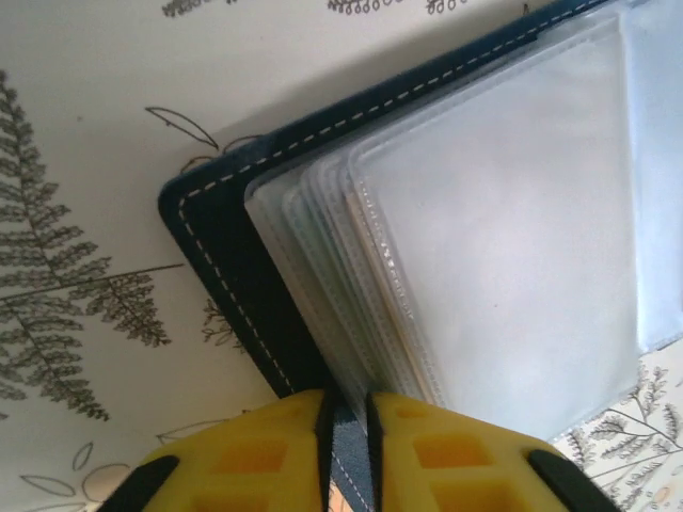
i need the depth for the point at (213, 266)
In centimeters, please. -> 7.4cm
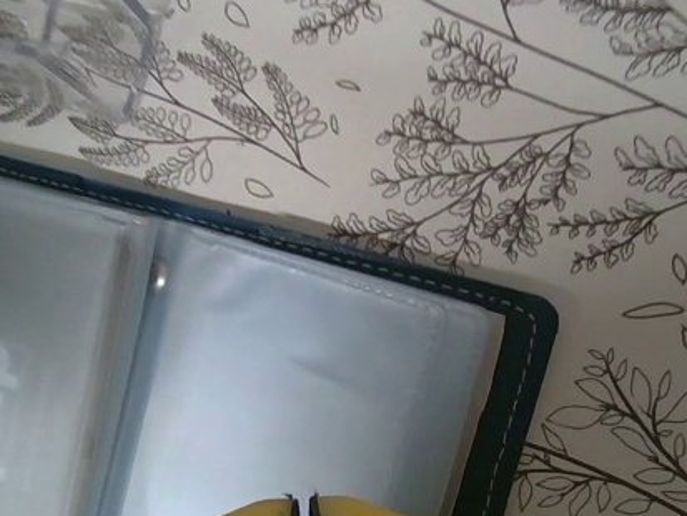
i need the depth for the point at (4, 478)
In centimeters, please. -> 13.6cm
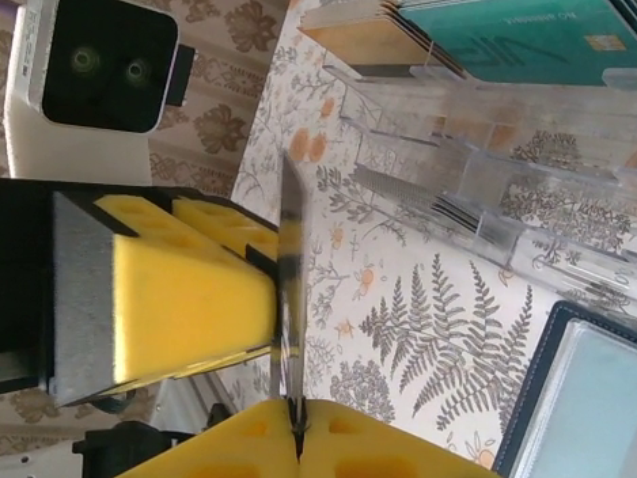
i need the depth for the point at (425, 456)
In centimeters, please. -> 7.1cm
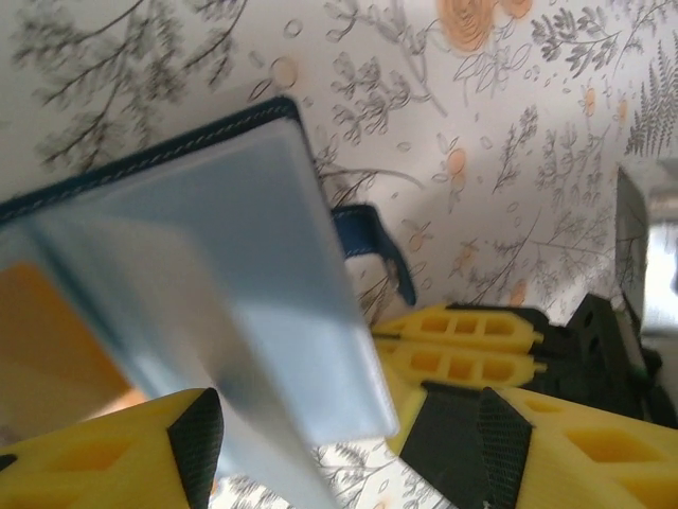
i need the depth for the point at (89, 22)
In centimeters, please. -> 9.4cm
